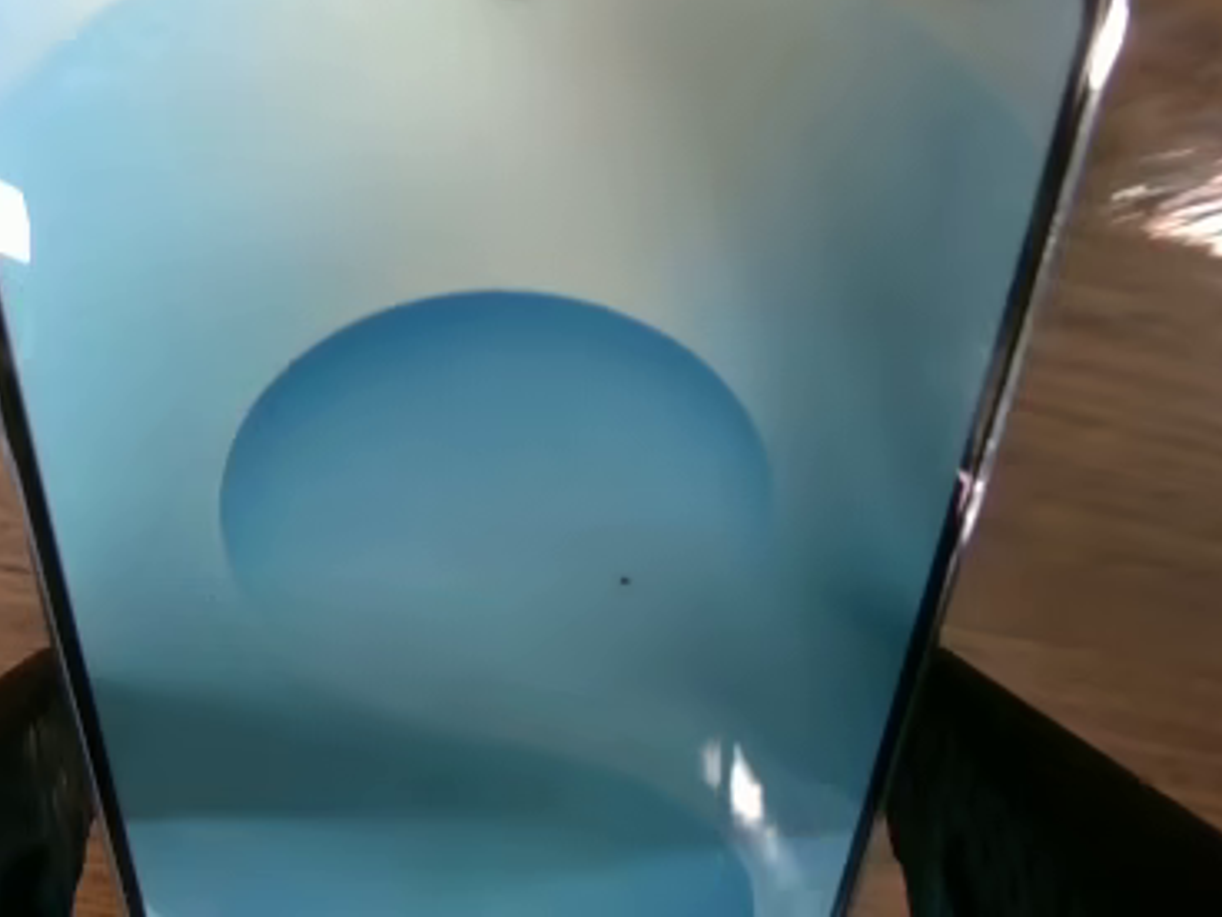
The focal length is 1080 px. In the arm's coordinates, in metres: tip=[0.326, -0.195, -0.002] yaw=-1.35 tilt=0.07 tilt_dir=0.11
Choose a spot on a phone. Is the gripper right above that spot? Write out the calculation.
Phone: at (496, 174)
Going straight down, the gripper lands at: (492, 704)
Offset right in the image ≈ 0.000 m
Offset up in the image ≈ 0.049 m
Image right, in the arm's axes = (cos(yaw), sin(yaw)) = (cos(-1.35), sin(-1.35)) = (0.219, -0.976)
Image up, in the arm's axes = (-sin(yaw), cos(yaw)) = (0.976, 0.219)
Move = offset right · image right + offset up · image up = 0.000 · (0.219, -0.976) + 0.049 · (0.976, 0.219) = (0.048, 0.011) m
New position = tip + move = (0.326, -0.195) + (0.048, 0.011) = (0.374, -0.184) m
Length of the move = √(0.048² + 0.011²) = 0.049 m
Lined up (within 0.02 m)? 0.049 ≥ 0.02, so no
